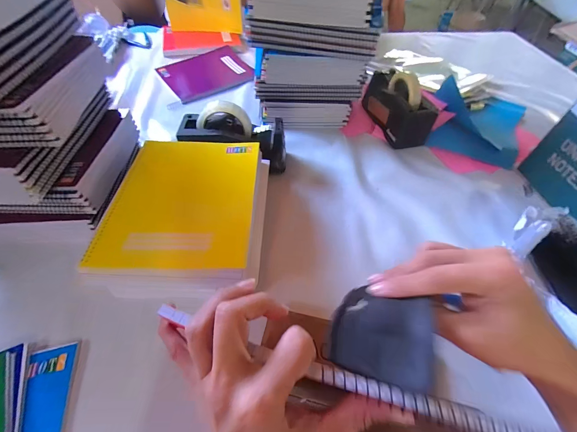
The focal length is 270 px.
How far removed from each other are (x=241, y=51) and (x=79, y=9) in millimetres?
1212

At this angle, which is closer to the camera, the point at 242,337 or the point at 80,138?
the point at 242,337

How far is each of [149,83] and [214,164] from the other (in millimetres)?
498

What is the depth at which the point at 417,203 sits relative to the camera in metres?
0.520

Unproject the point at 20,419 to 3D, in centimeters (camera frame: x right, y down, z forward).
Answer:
(-29.4, 22.4, 30.2)

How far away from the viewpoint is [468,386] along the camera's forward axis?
325 millimetres

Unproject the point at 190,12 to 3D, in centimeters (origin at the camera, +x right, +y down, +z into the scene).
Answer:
(-30.9, -64.1, 86.3)

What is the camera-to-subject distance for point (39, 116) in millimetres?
314

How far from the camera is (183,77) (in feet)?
2.578

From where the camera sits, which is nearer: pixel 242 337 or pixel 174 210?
pixel 242 337

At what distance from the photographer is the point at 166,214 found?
0.396 metres

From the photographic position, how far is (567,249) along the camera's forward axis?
0.450 metres

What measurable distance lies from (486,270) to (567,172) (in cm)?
48.3

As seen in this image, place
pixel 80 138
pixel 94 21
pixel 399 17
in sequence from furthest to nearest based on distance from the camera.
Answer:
pixel 399 17 > pixel 94 21 > pixel 80 138

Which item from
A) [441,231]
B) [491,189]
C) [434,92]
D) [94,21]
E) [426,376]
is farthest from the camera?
[94,21]

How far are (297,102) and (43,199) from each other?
507 mm

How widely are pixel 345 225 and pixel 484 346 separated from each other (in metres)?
0.329

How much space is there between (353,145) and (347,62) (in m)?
0.166

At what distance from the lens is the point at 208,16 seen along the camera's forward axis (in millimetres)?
890

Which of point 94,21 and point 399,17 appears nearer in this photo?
point 94,21

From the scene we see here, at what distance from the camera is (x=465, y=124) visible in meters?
0.615

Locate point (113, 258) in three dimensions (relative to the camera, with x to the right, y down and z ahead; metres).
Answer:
(-0.223, 0.054, 0.349)

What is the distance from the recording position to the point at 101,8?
1.521 metres
